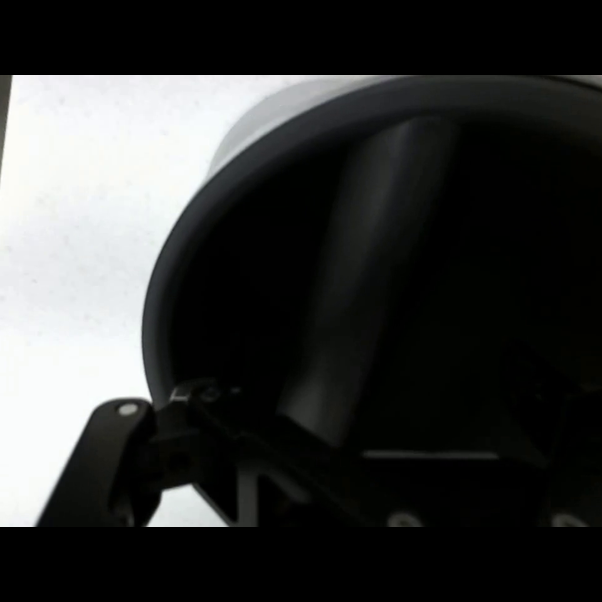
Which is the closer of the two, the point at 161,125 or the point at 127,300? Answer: the point at 161,125
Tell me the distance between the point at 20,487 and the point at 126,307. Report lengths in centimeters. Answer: 18.8 centimetres
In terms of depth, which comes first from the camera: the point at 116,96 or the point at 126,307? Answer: the point at 116,96
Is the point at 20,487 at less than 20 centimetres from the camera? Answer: no
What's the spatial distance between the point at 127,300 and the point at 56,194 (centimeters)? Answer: 7.6 centimetres
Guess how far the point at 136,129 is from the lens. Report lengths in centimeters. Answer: 25.2 centimetres
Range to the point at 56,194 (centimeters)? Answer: 26.1 centimetres
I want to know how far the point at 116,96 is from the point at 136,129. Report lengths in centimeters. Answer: 1.8 centimetres
